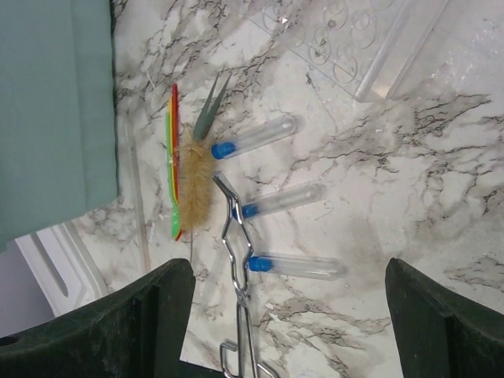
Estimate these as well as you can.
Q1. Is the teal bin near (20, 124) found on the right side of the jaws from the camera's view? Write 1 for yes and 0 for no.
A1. 0

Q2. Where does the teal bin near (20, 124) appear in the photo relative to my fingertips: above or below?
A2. Above

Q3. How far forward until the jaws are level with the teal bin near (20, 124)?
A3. Approx. 18.5 centimetres

